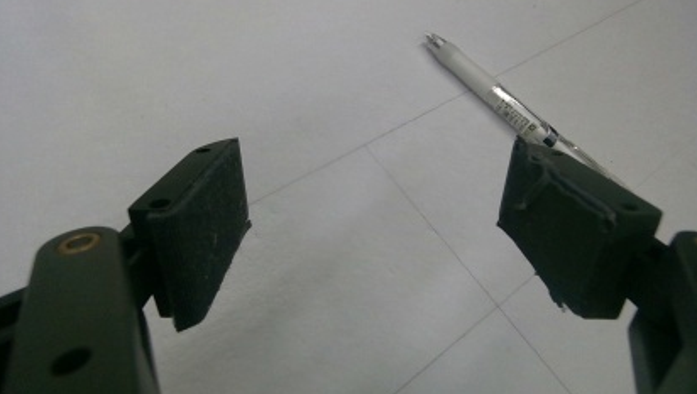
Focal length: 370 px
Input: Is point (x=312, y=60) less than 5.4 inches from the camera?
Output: no
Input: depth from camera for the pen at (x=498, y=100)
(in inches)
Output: Around 7.6 inches.
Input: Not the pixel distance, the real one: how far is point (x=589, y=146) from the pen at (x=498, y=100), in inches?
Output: Around 2.1 inches.
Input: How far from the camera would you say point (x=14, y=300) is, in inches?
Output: It's roughly 2.6 inches from the lens.
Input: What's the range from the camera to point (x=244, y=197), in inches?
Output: Its depth is about 4.4 inches.
